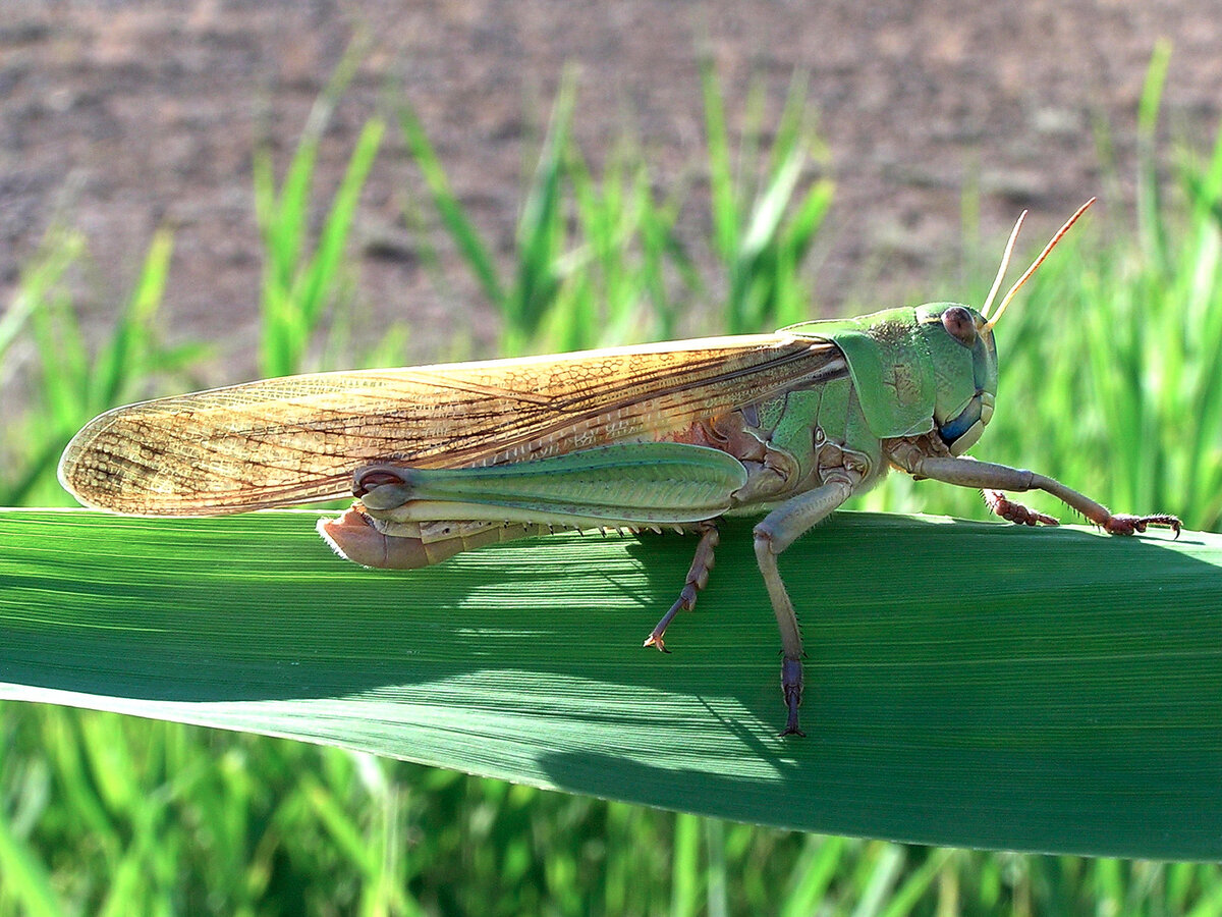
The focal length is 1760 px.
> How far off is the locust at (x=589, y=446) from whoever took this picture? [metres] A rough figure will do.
The depth is 0.11 metres.
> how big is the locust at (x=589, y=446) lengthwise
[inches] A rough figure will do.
Around 3 inches, longest side.
